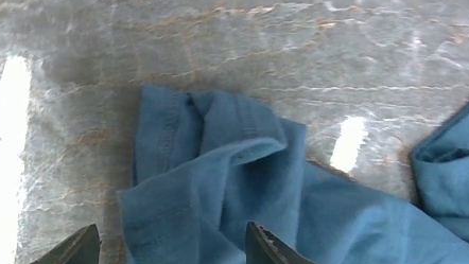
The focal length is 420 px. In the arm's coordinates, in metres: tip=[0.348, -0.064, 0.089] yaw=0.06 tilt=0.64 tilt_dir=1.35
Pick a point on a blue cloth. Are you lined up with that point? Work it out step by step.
Blue cloth: at (220, 165)
Going straight down, the gripper lands at: (158, 212)
Offset right in the image ≈ 0.028 m
Offset up in the image ≈ 0.017 m
Image right, in the arm's axes = (cos(yaw), sin(yaw)) = (cos(0.06), sin(0.06)) = (0.998, 0.060)
Image up, in the arm's axes = (-sin(yaw), cos(yaw)) = (-0.060, 0.998)
Move = offset right * image right + offset up * image up = 0.028 * (0.998, 0.060) + 0.017 * (-0.060, 0.998) = (0.027, 0.019) m
Target = tip + move = (0.348, -0.064) + (0.027, 0.019) = (0.375, -0.045) m
Length of the move = sqrt(0.027^2 + 0.019^2) = 0.033 m
Lined up (within 0.02 m)? 0.033 >= 0.02, so no
